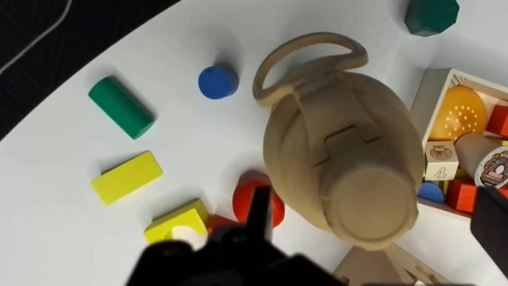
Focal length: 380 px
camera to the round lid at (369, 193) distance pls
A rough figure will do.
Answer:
about 16cm
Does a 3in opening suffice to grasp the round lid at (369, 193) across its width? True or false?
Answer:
true
